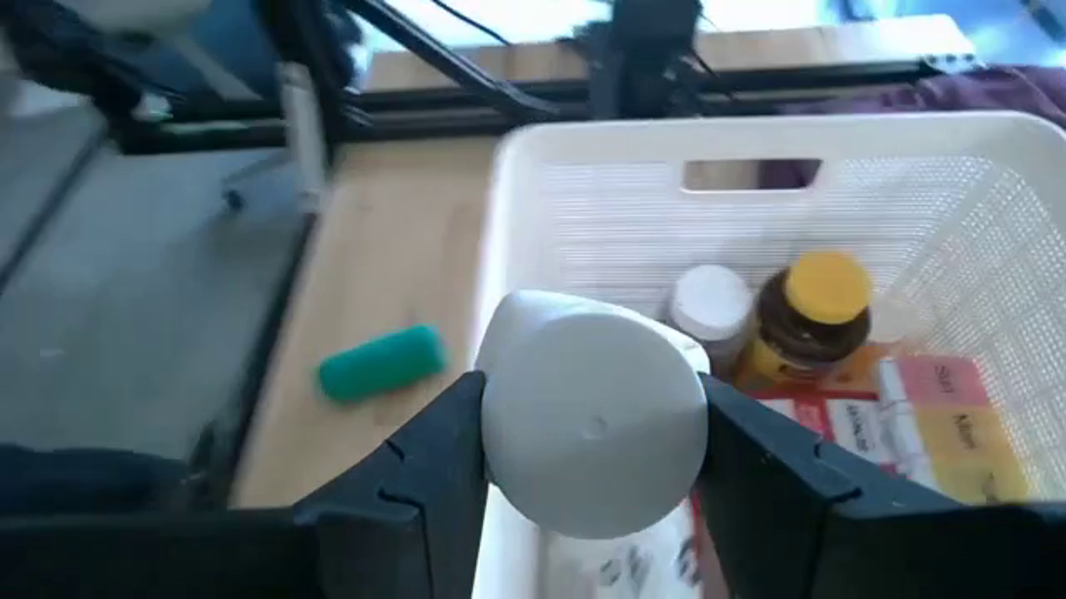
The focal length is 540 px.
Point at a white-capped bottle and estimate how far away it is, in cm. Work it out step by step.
Position in the image: (710, 300)
Edges: (682, 274), (744, 341)
Apparent span = √((744 - 682)² + (341 - 274)²) = 91 px
Real span ≈ 6.3 cm
Depth = focal length × real span / apparent span = 540 × 6.3 / 91 = 37.4 cm
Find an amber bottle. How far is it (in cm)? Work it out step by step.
Position in the image: (813, 313)
Edges: (803, 257), (803, 383)
Apparent span = 383 - 257 = 126 px
Real span ≈ 8.4 cm
Depth = focal length × real span / apparent span = 540 × 8.4 / 126 = 36.0 cm
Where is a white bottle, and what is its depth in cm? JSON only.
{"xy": [593, 415], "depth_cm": 8.7}
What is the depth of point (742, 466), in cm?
7.8
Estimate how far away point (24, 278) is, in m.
1.882
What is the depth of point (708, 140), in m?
0.315
